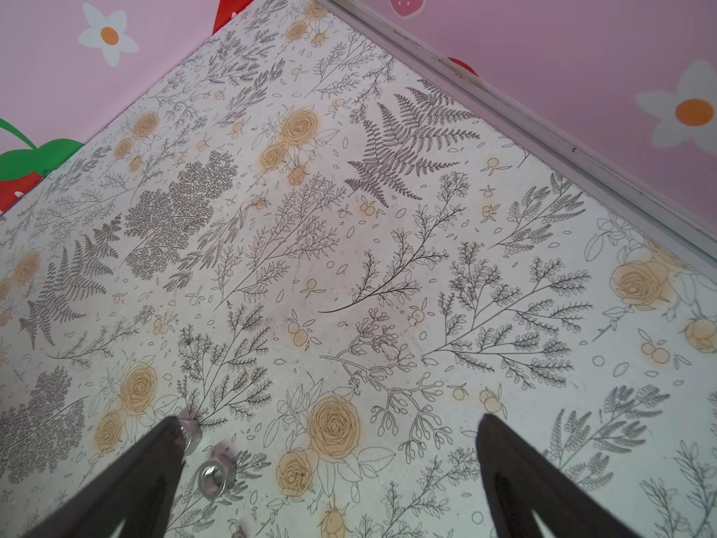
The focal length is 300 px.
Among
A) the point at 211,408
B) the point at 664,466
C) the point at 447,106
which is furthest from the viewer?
the point at 447,106

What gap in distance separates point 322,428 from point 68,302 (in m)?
0.312

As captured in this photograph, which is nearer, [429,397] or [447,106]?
[429,397]

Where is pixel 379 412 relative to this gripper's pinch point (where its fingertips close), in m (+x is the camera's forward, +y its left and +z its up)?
(0.123, -0.023, -0.046)

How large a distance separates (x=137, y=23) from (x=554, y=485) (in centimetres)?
56.3

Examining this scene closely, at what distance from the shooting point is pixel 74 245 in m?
0.325

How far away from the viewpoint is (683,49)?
0.670 ft

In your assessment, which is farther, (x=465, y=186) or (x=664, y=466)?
(x=465, y=186)

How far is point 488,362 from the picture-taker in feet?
0.713

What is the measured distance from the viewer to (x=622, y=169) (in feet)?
0.916

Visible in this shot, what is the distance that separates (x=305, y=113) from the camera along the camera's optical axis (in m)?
0.318

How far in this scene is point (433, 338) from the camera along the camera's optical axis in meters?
0.228

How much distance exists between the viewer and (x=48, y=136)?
0.376m

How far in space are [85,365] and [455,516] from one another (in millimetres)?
342

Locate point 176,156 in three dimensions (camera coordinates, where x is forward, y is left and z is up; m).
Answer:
(0.338, 0.218, 0.125)

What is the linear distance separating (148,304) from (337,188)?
216mm

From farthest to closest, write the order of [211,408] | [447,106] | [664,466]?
[447,106], [211,408], [664,466]

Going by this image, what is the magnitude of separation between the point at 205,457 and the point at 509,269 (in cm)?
27.0

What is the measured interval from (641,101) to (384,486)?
313 mm

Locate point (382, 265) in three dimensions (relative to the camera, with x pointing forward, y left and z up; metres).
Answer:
(0.252, -0.019, 0.003)

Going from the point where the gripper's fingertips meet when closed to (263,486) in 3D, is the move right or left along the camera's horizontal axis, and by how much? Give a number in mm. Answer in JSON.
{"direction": "left", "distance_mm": 61}

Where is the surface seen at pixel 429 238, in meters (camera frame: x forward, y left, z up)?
(0.251, -0.056, 0.024)

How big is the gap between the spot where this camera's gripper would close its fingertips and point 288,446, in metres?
0.153

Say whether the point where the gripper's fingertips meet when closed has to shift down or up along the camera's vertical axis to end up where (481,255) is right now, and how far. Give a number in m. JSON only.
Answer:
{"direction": "up", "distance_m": 0.059}

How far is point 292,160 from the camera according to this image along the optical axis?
0.302m

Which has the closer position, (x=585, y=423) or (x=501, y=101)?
(x=585, y=423)

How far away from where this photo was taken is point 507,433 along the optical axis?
0.289 ft
